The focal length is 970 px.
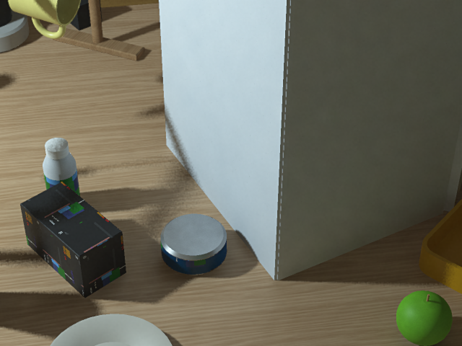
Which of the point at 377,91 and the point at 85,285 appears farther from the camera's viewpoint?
the point at 85,285

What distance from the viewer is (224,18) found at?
1118 mm

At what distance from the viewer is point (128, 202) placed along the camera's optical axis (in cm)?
134.4

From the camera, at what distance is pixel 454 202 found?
51.76 inches

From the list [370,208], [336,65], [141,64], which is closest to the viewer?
[336,65]

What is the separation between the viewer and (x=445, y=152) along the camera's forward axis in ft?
4.098

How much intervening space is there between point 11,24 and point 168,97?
1.347 ft

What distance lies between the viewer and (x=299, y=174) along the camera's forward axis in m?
1.133

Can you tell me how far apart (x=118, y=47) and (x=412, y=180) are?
600 millimetres

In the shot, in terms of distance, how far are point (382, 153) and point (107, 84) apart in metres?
0.546

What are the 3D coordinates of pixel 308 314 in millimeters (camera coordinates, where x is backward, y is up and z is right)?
(-1190, -173, 95)

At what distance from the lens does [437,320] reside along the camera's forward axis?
1116 millimetres

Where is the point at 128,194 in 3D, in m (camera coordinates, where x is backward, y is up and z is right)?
(-1.357, -0.031, -0.143)

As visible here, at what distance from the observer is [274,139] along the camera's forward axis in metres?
1.099

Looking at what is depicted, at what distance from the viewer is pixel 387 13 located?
1.049 metres

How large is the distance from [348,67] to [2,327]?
515 millimetres
